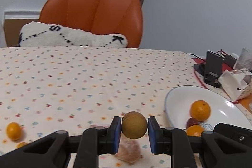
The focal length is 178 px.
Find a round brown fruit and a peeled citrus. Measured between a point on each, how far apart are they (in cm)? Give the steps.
Round brown fruit: pixel (134, 124), depth ≈ 14.3 cm
Peeled citrus: pixel (129, 151), depth ≈ 22.9 cm
Difference across the image ≈ 6.3 cm
Depth difference = 22.9 - 14.3 = 8.6 cm
Distance = √(difference across the image² + depth difference²) = √(6.3² + 8.6²) = 10.7 cm
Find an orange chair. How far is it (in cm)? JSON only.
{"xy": [94, 14], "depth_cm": 79.1}
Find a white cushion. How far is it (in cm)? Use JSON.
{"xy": [71, 36], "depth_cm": 68.9}
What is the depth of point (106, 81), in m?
0.379
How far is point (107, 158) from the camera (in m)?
0.223
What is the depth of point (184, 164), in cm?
6.6
